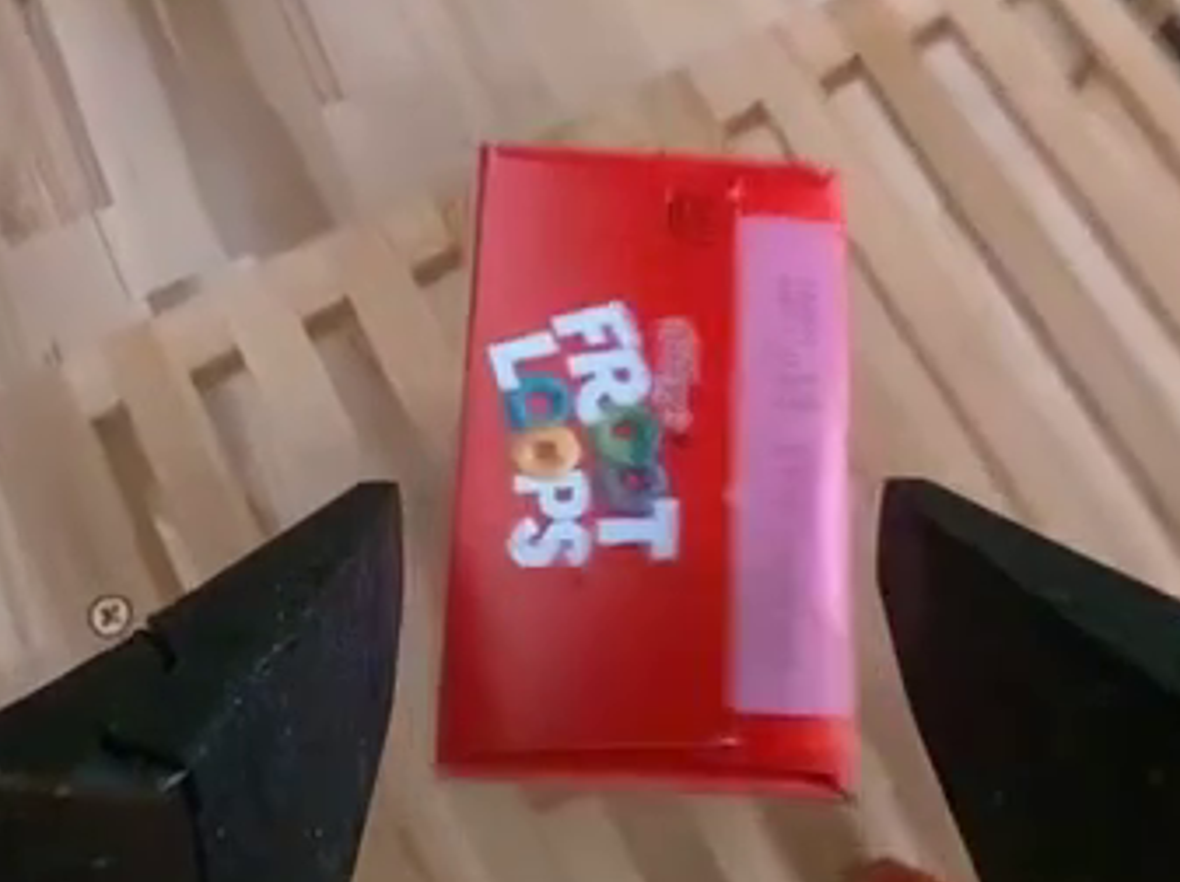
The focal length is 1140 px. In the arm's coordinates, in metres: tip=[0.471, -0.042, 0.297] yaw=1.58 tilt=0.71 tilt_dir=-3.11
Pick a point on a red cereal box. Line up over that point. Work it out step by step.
Red cereal box: pixel (646, 666)
Going straight down, the gripper lands at: (651, 542)
Offset right in the image ≈ -0.001 m
Offset up in the image ≈ -0.012 m
Image right, in the arm's axes = (cos(yaw), sin(yaw)) = (cos(1.58), sin(1.58)) = (-0.009, 1.000)
Image up, in the arm's axes = (-sin(yaw), cos(yaw)) = (-1.000, -0.009)
Move = offset right * image right + offset up * image up = -0.001 * (-0.009, 1.000) + (-0.012) * (-1.000, -0.009) = (0.012, -0.001) m
Target = tip + move = (0.471, -0.042) + (0.012, -0.001) = (0.483, -0.043) m
Length of the move = sqrt(0.012^2 + (-0.001)^2) = 0.012 m
Already lined up (within 0.02 m)? 0.012 < 0.02, so yes
